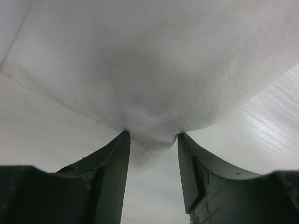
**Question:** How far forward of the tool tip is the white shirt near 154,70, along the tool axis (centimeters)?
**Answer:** Something like 1.0 cm.

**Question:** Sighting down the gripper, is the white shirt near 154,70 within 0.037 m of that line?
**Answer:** no

